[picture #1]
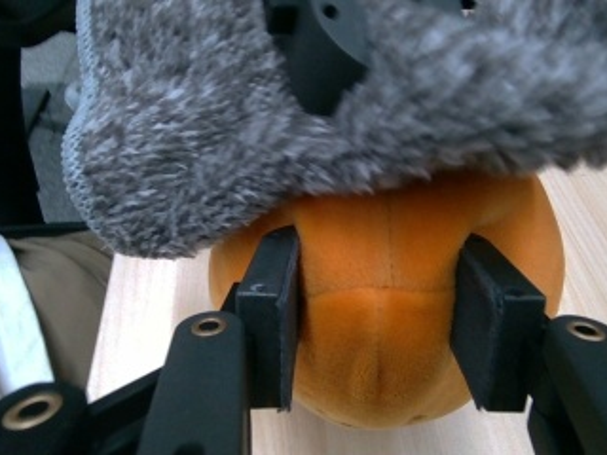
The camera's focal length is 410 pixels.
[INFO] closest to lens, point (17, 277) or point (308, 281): Point (308, 281).
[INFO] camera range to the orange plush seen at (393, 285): 0.084 m.
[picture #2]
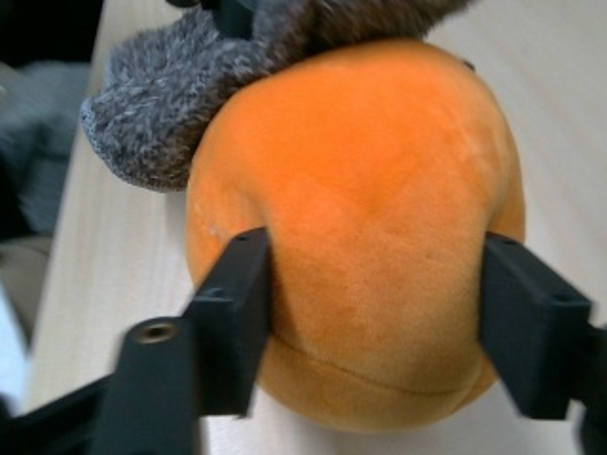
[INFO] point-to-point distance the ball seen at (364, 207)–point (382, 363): 0.032 m.
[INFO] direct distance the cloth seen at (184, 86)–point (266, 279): 0.088 m.
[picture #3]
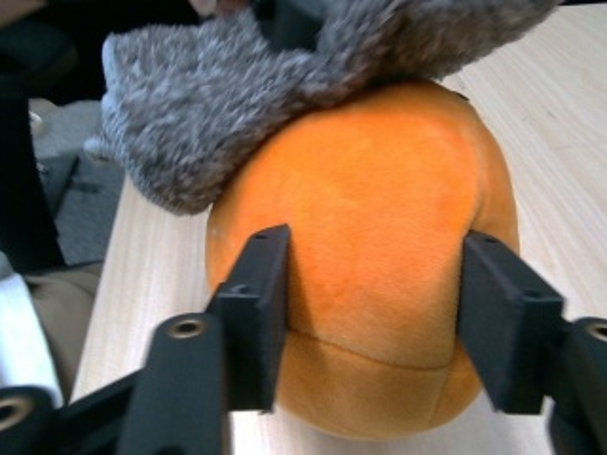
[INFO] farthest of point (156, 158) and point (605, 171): Point (605, 171).
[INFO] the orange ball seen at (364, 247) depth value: 0.088 m.
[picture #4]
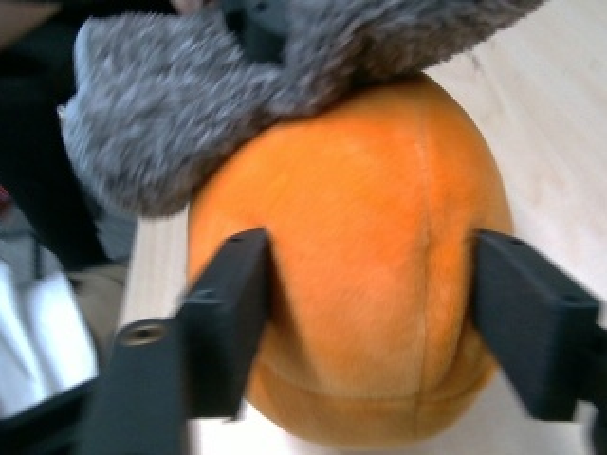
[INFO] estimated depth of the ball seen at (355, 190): 0.090 m.
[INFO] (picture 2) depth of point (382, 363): 0.082 m.
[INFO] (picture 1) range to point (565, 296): 0.241 m.
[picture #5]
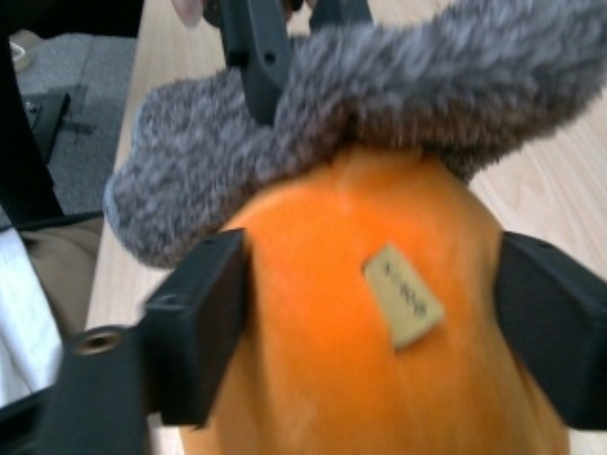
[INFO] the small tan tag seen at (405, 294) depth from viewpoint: 0.091 m.
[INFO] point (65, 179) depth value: 1.177 m.
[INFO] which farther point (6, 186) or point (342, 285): Point (6, 186).
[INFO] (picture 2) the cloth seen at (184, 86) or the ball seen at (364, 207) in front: The ball.
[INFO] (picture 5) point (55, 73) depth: 1.455 m.
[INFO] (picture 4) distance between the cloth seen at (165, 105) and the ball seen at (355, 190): 0.066 m.
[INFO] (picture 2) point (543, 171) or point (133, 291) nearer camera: Point (133, 291).
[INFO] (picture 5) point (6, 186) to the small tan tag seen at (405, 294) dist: 0.499 m.
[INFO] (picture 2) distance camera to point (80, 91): 1.486 m.
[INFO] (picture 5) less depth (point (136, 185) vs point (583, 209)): Point (136, 185).
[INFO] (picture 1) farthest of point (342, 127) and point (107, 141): Point (107, 141).
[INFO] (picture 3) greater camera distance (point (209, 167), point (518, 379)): Point (209, 167).
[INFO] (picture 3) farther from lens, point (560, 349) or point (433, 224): Point (433, 224).
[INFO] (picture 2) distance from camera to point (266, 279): 0.086 m.
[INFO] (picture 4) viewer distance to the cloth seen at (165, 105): 0.121 m.
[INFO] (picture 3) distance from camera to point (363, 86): 0.111 m.
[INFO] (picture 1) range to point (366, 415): 0.094 m.
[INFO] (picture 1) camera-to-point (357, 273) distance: 0.085 m.
